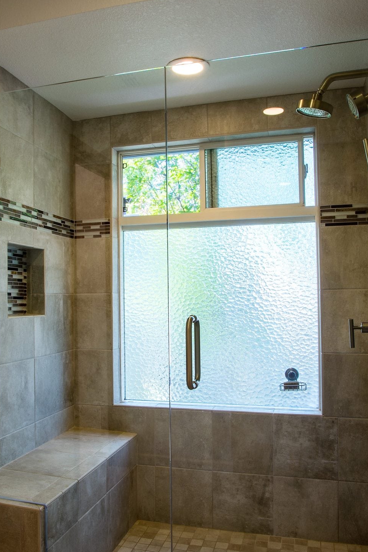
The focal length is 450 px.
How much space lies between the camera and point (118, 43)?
6.97 feet

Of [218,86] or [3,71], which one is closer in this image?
[218,86]

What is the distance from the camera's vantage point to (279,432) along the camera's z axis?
1694 millimetres

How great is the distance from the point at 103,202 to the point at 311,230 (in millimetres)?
851

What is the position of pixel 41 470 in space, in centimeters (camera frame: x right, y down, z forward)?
(-61, 84, 186)

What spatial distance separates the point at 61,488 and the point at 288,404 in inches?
38.8

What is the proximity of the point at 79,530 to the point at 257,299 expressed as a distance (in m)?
1.18

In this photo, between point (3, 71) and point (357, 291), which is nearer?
point (357, 291)

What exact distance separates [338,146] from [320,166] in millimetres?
91

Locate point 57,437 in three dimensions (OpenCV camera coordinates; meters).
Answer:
(-0.55, 0.70, 1.89)

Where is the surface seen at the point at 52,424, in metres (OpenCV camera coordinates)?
(-0.57, 0.65, 1.91)

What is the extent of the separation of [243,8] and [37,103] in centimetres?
95

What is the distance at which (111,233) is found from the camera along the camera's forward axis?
6.15 feet

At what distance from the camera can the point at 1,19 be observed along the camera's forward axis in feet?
6.58

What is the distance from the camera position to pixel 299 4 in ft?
6.06

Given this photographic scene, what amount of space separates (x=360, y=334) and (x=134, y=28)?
1.57 metres

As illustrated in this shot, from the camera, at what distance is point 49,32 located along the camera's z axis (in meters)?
2.01

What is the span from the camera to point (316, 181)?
1738 mm

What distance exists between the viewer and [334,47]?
5.41ft

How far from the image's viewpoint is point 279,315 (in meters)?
1.73

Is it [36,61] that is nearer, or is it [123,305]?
[123,305]
